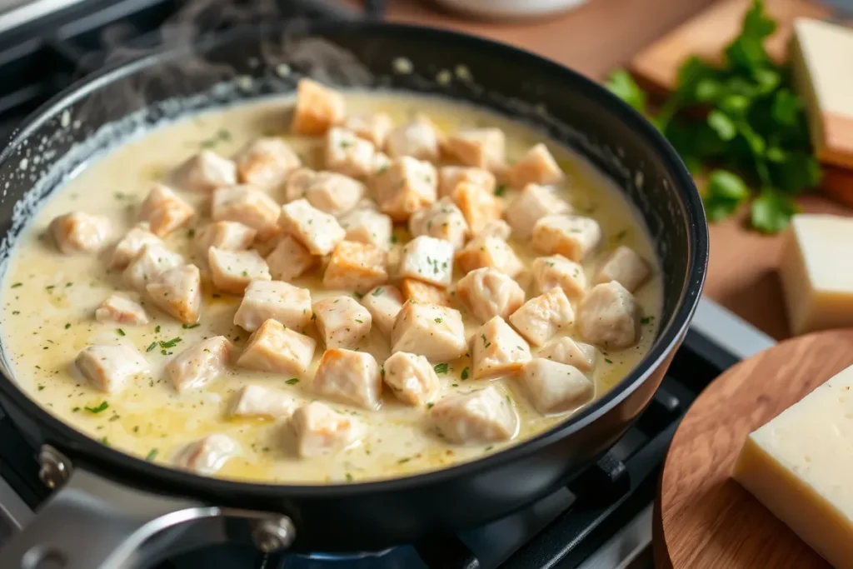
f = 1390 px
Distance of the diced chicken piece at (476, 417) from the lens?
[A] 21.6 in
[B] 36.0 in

[A]

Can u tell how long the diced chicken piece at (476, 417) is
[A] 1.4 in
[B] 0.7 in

[A]

